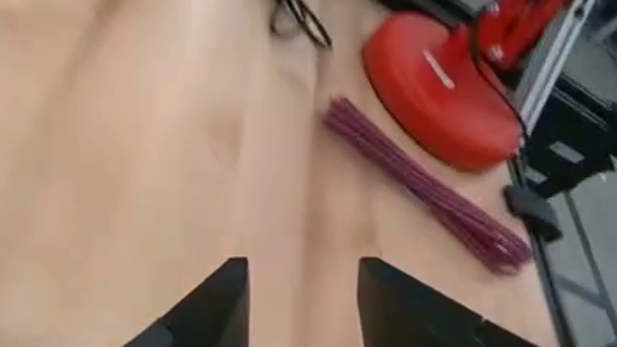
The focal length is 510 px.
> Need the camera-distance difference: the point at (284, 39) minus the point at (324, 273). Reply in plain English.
The depth offset of the point at (284, 39) relative to the point at (324, 273) is 10 cm.
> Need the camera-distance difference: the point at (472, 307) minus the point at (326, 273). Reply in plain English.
The depth offset of the point at (472, 307) relative to the point at (326, 273) is 5 cm.
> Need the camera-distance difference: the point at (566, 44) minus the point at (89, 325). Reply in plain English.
The depth offset of the point at (566, 44) relative to the point at (89, 325) is 29 cm.
